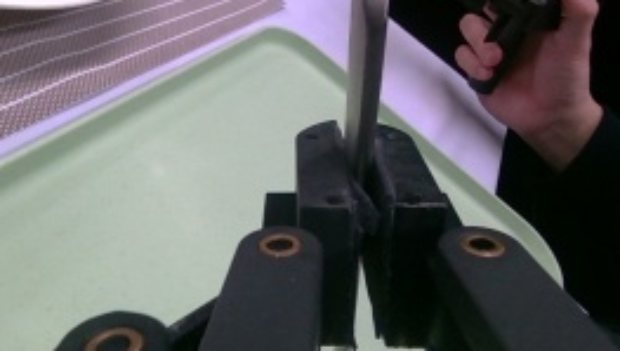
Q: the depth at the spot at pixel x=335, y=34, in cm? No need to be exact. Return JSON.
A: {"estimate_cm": 44}
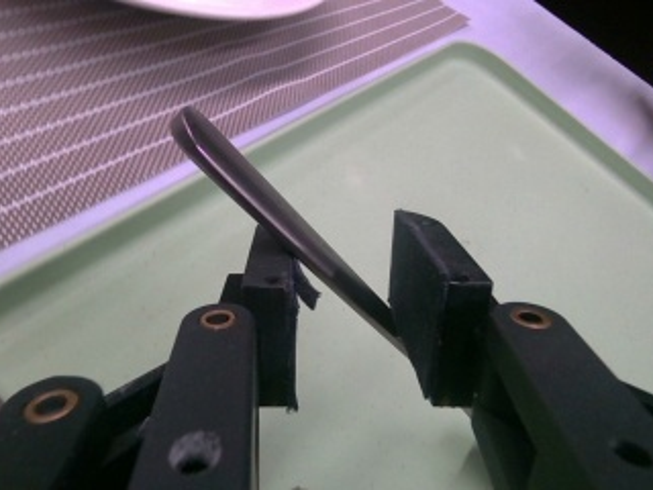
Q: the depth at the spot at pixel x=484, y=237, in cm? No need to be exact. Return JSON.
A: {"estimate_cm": 22}
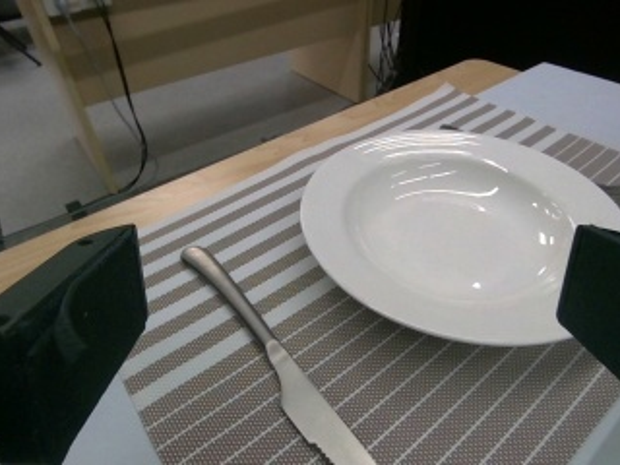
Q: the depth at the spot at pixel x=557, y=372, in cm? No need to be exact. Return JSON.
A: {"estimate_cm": 23}
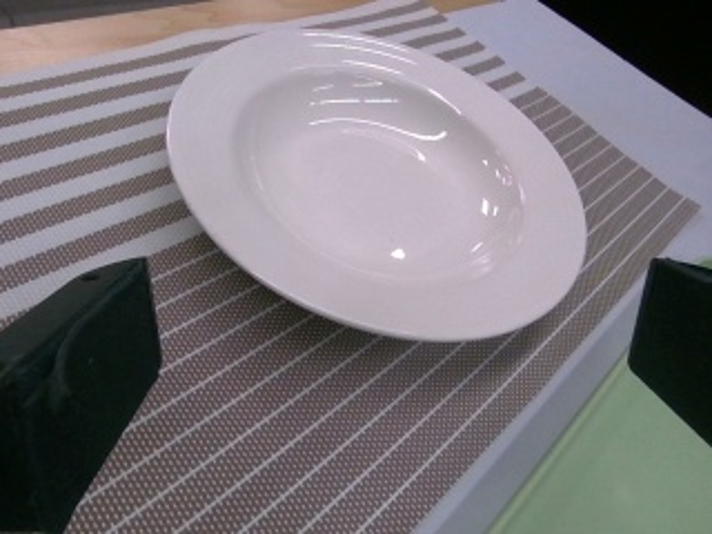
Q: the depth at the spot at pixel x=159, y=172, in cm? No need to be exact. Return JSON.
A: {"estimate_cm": 24}
